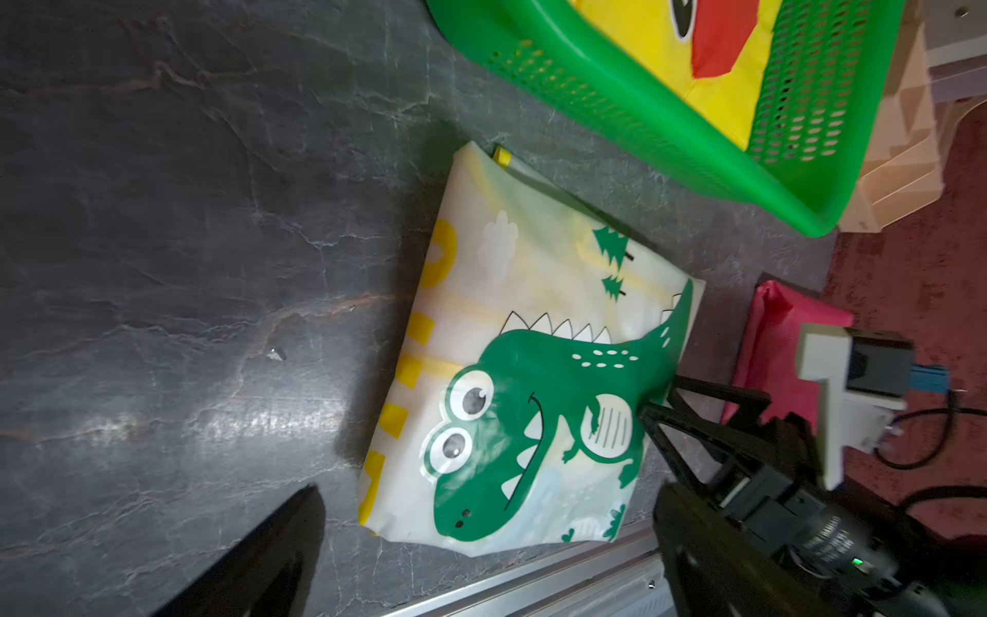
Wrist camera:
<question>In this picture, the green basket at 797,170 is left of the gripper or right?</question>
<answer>right</answer>
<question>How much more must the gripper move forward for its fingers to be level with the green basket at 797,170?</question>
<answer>about 24.9 centimeters</answer>
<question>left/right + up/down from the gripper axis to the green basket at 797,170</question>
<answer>right 26.2 centimeters, then up 5.2 centimeters</answer>
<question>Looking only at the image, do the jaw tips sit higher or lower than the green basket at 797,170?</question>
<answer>lower</answer>
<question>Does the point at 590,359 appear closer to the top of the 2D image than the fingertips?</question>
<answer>yes</answer>
